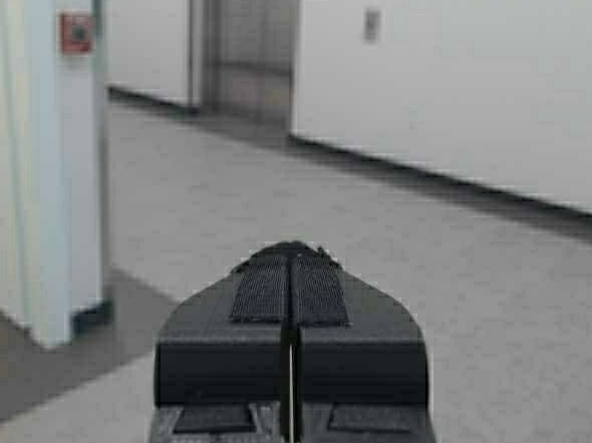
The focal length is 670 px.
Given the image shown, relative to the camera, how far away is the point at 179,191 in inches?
142.47

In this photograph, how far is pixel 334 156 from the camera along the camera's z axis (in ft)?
14.620

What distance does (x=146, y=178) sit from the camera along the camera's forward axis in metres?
3.812

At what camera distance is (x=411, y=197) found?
373.2 cm

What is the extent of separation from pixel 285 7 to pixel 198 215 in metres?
2.008

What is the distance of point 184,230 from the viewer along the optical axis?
3.112 meters

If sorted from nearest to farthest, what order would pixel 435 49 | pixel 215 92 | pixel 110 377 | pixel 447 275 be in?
pixel 110 377, pixel 447 275, pixel 435 49, pixel 215 92

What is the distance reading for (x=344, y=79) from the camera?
4.260 metres

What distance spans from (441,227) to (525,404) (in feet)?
4.945

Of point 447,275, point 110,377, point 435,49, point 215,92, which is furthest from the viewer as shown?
point 215,92

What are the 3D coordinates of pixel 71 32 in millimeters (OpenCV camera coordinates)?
(-650, -550, 1936)

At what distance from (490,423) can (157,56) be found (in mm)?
4350

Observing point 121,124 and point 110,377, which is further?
point 121,124

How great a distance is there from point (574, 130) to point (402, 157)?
104.7 cm

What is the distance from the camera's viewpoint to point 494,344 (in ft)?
7.157

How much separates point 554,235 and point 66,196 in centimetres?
234.1

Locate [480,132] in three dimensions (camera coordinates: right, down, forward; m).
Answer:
(1.044, -0.504, 3.755)

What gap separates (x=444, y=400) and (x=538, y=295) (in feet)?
2.889

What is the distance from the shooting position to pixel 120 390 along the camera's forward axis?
6.266 ft

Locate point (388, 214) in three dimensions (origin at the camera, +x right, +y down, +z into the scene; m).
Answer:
(0.482, -0.035, 3.432)

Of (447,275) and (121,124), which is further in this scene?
(121,124)

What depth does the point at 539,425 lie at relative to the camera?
178.0cm

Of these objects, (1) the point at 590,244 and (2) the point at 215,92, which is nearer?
(1) the point at 590,244
